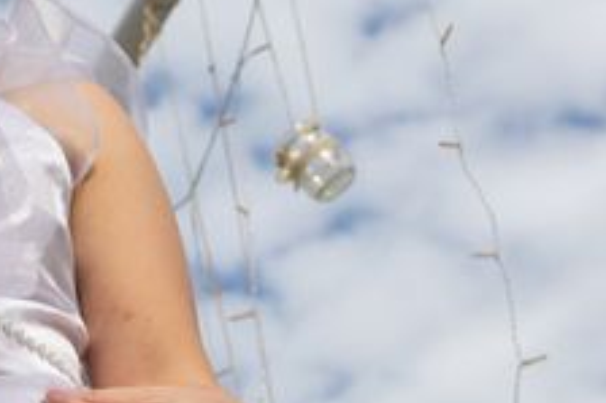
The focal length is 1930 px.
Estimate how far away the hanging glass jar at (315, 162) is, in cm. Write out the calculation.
Edge pixels: (285, 139), (347, 189)
True size ≈ 18.4 cm
Size in the image = √((347 - 285)² + (189 - 139)²) = 80 px
Depth = focal length × true size / size in the image = 1930 × 18.4 / 80 = 443.9 cm
